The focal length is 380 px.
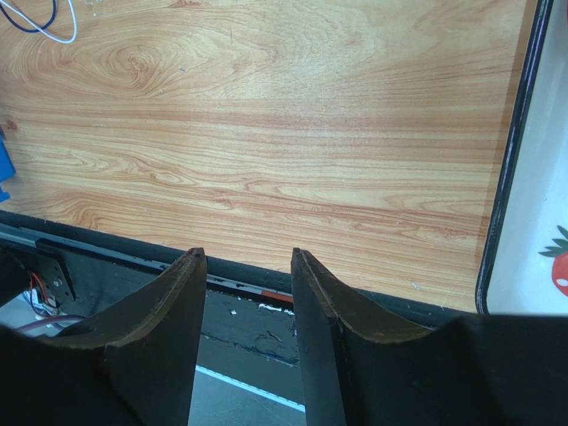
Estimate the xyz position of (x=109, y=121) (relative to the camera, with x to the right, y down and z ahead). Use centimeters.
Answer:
(-14.9, -7.8, 31.1)

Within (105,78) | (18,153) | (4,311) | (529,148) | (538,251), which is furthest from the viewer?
(4,311)

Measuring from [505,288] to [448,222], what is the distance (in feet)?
0.158

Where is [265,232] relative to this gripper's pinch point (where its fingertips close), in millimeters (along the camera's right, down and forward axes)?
(0, -1, 151)

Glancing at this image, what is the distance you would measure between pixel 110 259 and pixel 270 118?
275mm

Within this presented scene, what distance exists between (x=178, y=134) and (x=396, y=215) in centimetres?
16.9

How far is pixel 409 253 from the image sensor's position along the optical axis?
259mm

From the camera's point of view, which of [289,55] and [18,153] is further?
[18,153]

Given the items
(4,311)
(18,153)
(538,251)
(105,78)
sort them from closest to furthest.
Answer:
1. (538,251)
2. (105,78)
3. (18,153)
4. (4,311)

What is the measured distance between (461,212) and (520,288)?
5.5 centimetres

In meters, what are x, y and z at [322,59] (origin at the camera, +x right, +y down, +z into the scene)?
(0.021, -0.088, 0.221)

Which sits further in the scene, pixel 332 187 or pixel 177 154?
pixel 177 154

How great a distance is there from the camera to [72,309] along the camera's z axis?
49.5 centimetres

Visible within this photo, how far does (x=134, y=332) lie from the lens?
6.7 centimetres

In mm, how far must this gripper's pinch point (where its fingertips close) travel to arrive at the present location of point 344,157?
120

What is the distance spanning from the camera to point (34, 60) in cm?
31.3

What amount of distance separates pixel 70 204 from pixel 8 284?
0.556 ft

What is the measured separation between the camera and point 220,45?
24.0 cm

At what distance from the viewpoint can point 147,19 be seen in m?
0.252

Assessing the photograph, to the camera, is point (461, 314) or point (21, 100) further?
point (21, 100)

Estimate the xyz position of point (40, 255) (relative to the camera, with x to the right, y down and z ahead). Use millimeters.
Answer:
(-307, 53, 452)

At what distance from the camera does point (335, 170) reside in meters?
0.251

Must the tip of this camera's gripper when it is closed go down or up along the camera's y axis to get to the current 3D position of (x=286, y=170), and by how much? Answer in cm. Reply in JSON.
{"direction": "up", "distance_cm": 4.6}

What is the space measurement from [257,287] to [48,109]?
257mm

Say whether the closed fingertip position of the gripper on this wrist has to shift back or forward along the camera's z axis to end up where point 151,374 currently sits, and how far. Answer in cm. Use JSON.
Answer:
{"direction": "back", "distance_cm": 8.1}

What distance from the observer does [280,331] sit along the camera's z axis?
0.344 meters

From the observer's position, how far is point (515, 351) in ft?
0.111
